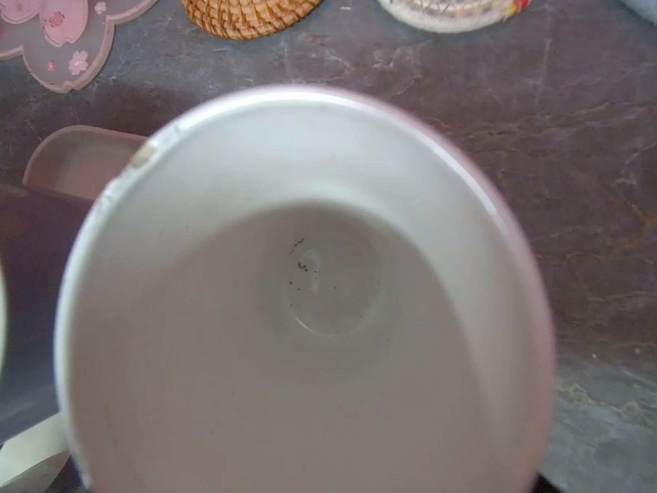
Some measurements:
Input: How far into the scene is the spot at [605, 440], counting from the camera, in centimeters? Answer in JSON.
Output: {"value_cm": 13.7}
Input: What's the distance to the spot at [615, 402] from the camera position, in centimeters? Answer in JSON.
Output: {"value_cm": 13.7}
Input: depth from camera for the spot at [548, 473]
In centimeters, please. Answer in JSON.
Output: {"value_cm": 13.9}
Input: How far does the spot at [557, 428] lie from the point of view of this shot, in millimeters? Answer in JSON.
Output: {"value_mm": 139}
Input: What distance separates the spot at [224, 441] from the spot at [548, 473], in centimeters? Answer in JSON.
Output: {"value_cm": 15.5}
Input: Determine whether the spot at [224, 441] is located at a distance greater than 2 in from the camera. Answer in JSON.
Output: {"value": true}
